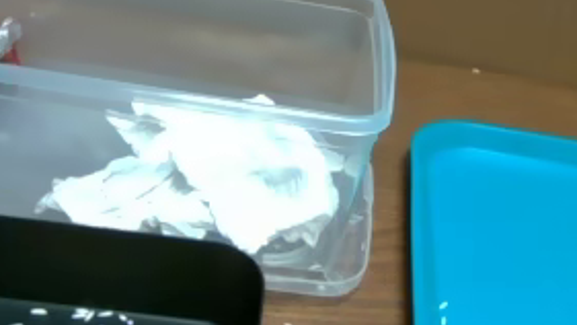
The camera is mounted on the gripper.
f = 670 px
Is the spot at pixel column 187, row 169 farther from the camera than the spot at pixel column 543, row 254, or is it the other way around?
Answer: spot at pixel column 543, row 254
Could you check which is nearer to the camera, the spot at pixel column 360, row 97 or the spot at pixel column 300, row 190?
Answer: spot at pixel column 300, row 190
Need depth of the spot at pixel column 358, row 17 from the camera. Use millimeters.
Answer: 422
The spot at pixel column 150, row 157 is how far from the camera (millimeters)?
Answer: 324
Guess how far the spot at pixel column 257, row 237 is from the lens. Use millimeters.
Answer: 346
